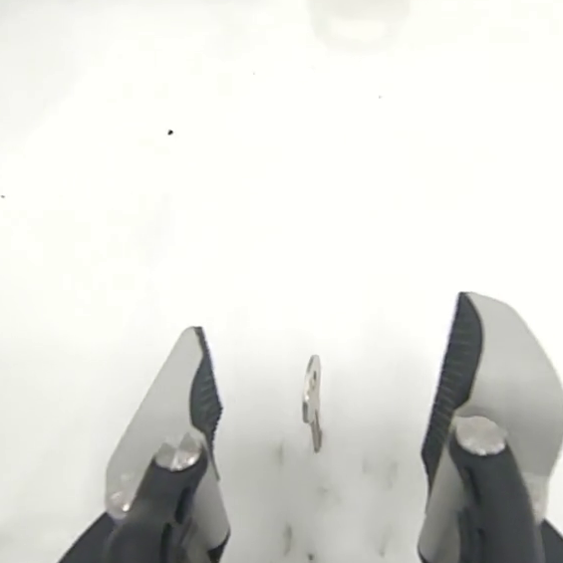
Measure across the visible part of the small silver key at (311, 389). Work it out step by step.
Actual size ≈ 2.9 cm
Endpoints: (310, 357), (313, 448)
Apparent size = sqrt((313 - 310)^2 + (448 - 357)^2) = 91 px
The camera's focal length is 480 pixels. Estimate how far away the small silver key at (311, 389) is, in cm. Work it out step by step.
Distance = focal length * actual size / apparent size = 480 * 2.9 / 91 = 15.3 cm
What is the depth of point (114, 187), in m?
0.175
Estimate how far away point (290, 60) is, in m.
0.190
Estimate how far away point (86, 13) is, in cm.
19.8
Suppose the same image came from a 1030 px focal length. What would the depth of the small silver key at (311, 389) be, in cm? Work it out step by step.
Distance = focal length * actual size / apparent size = 1030 * 2.9 / 91 = 32.8 cm
